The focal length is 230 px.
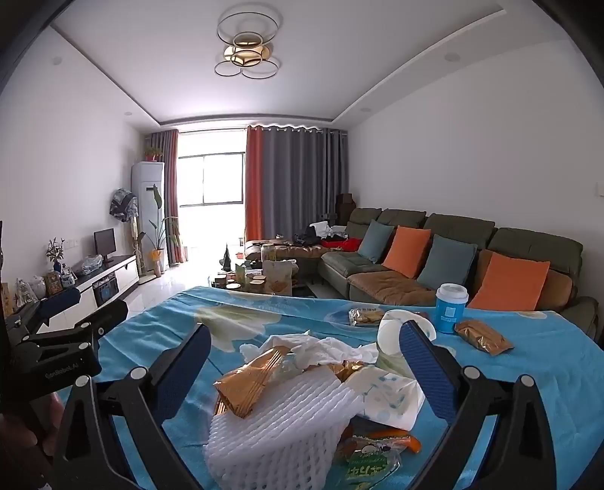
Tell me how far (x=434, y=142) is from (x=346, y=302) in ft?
7.24

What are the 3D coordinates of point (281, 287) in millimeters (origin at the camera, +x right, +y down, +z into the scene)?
(-123, 137, 1230)

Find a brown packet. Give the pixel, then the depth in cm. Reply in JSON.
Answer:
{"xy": [483, 337], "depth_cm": 27.1}

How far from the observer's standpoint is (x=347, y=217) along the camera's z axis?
11.881 feet

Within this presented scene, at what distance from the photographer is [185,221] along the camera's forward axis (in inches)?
142.42

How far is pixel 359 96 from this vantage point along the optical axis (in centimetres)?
240.4

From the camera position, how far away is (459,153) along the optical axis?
5.026ft

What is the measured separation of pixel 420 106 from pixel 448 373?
2757 millimetres

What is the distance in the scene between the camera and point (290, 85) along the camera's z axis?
217.0 cm

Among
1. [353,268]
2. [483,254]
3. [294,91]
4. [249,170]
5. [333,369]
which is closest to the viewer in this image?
[333,369]

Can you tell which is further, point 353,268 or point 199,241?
point 199,241

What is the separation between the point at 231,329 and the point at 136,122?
375.2cm

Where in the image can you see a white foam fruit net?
[279,426]

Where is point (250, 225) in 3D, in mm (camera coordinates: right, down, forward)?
(-881, -591, 3681)

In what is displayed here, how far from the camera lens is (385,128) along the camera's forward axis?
8.466 feet

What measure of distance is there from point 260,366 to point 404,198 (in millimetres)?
2647

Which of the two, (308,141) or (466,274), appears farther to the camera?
(308,141)

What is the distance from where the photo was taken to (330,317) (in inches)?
16.22

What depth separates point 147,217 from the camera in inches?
107.97

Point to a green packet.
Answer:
[368,467]

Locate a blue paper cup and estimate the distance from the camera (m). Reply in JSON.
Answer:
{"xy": [451, 307], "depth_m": 0.320}
